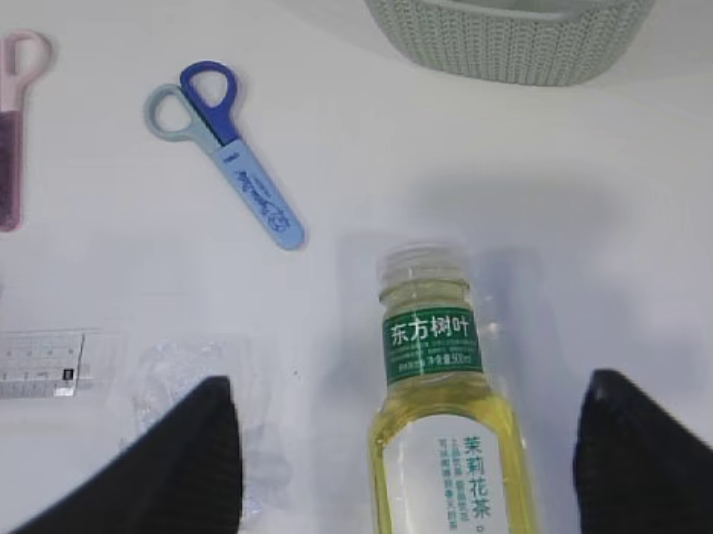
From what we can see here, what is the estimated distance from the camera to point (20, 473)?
0.363 m

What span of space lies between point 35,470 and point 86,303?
0.263 ft

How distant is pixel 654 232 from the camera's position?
0.353 meters

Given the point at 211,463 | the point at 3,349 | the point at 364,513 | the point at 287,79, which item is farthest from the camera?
the point at 287,79

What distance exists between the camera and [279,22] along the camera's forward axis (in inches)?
16.78

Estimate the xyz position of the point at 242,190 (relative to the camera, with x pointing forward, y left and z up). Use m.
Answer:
(0.386, 0.058, 0.039)

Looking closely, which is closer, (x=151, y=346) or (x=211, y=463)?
(x=211, y=463)

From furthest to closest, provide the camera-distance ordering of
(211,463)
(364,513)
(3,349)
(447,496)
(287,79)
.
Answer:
(287,79) > (3,349) > (364,513) > (447,496) > (211,463)

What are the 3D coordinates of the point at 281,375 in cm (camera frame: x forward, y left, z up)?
(35.9, 3.5, -5.1)

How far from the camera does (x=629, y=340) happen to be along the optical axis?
33.8cm

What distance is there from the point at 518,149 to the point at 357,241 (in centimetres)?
9.6

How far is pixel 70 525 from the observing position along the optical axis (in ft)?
0.263

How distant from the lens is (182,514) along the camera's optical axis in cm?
9.4

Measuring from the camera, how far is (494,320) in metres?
0.351

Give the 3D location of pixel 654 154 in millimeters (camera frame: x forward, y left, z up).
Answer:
(366, -150, 57)

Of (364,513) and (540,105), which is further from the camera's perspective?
(540,105)

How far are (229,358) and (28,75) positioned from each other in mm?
209

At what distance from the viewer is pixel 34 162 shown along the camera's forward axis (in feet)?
1.371

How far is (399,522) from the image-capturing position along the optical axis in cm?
27.3

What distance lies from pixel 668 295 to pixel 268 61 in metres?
0.245

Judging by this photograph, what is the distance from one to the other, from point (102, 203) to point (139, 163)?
0.028 meters

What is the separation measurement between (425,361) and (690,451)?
0.210m

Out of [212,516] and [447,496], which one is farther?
[447,496]
